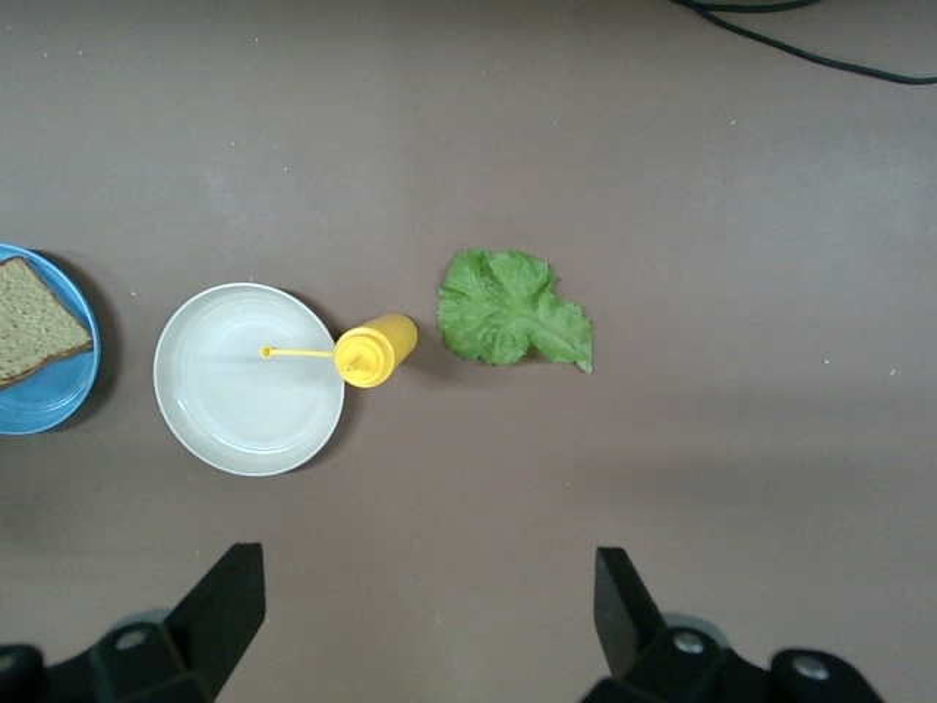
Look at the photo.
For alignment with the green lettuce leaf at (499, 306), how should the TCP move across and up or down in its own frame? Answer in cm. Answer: 4.2 right, 6.0 up
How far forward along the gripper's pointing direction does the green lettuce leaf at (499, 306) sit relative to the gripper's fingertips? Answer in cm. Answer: 39.9
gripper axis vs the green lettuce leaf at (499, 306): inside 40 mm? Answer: no
